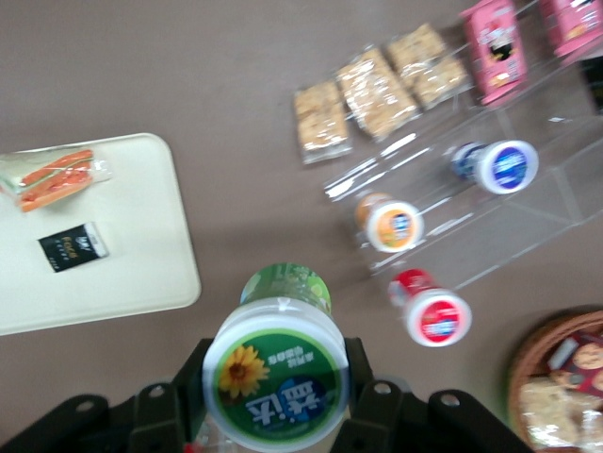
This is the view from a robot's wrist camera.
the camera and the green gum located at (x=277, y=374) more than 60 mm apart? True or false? true
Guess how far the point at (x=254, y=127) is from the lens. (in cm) approximately 51.9 cm
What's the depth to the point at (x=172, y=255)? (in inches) approximately 21.7 in
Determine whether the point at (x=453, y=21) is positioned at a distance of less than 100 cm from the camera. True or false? true
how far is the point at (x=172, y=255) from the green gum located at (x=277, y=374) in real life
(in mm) approximately 465 mm
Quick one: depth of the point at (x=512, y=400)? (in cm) approximately 59.6 cm
